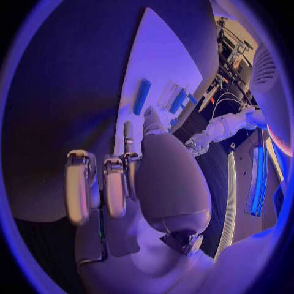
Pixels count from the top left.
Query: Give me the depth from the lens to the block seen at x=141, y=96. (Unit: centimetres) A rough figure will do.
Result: 12 cm.
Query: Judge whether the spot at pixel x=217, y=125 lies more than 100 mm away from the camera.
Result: Yes.
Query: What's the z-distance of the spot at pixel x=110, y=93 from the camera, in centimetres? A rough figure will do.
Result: 9 cm.
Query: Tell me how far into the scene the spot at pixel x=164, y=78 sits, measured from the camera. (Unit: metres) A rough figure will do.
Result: 0.14 m.
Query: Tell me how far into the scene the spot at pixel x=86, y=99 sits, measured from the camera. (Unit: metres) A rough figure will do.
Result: 0.07 m.
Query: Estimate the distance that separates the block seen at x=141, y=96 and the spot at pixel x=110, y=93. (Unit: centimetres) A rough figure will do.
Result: 5 cm.
